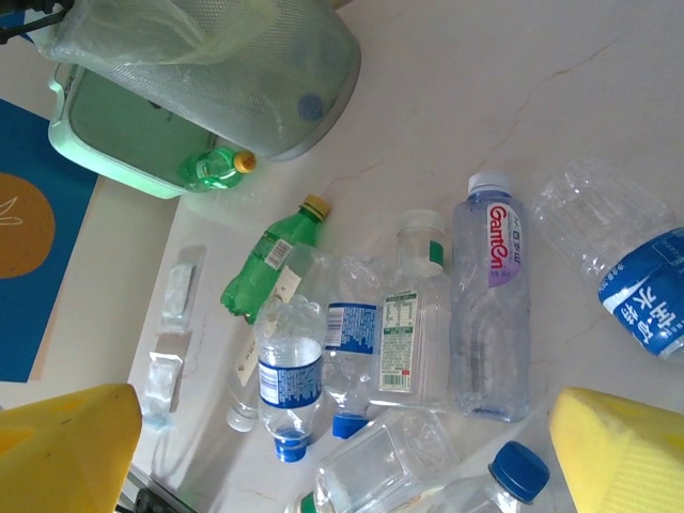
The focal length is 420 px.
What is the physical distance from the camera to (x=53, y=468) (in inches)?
2.68

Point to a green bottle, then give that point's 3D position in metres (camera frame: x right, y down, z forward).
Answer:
[262, 266], at (-0.084, 0.011, 0.453)

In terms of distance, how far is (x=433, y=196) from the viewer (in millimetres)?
404

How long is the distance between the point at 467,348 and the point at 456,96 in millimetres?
264

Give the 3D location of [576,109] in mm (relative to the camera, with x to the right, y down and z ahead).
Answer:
(191, -119, 336)

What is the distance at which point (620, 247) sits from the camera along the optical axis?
235mm

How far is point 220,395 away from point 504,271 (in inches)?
15.51

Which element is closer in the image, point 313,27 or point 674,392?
point 674,392

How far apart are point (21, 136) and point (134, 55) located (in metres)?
0.41

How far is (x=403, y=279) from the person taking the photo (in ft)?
1.10

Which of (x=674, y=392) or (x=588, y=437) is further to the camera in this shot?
(x=674, y=392)

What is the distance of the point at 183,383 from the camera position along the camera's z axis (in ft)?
1.95

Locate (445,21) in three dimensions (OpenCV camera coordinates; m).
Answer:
(0.118, -0.263, 0.466)

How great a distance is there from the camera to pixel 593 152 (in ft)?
1.04

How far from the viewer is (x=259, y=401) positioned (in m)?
0.38

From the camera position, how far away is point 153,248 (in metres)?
0.81

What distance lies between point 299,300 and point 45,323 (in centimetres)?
53.4

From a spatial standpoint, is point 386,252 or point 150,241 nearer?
point 386,252
